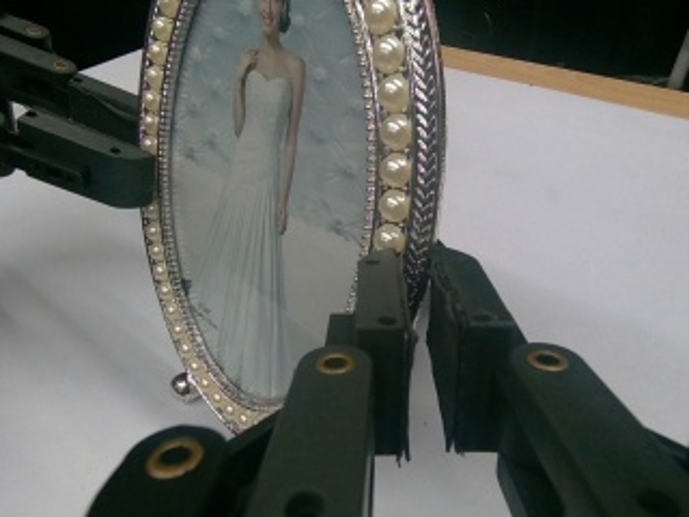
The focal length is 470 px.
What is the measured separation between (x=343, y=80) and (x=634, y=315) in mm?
173

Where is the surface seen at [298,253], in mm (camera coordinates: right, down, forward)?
(-14, -2, 141)

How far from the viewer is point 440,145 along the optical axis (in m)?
0.096

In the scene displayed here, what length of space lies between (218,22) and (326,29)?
53mm

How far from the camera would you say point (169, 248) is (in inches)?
7.25

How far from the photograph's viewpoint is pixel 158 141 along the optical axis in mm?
174

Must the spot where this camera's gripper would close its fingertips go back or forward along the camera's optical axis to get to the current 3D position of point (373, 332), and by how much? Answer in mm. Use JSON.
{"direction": "back", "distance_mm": 38}

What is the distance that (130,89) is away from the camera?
43.4 cm

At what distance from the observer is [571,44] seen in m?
1.523

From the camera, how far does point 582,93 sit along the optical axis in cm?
38.8

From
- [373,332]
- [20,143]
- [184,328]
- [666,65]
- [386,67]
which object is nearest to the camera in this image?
[373,332]

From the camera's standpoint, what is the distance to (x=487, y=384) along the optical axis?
0.247 ft

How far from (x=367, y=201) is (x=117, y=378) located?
15.5cm

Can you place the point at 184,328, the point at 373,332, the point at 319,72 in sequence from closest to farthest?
the point at 373,332
the point at 319,72
the point at 184,328

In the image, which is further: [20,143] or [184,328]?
[184,328]

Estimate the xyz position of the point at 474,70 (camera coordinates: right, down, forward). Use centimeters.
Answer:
(12.8, -18.5, 45.0)

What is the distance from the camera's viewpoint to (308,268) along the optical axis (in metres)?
0.139

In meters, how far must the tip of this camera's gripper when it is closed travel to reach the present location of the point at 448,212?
0.166

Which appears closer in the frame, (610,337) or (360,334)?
(360,334)

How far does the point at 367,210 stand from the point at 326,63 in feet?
0.123

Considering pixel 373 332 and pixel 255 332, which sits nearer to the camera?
pixel 373 332

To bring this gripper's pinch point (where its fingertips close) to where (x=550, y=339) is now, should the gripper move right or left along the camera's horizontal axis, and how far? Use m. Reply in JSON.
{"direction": "right", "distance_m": 0.074}

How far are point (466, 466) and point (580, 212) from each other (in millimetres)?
166

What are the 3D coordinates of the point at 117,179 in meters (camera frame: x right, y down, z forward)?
(-0.076, -0.026, 0.161)

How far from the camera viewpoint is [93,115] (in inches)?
7.59

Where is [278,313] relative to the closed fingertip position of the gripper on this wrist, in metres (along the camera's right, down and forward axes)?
(-0.036, 0.011, 0.041)

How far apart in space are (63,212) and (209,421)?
19.5cm
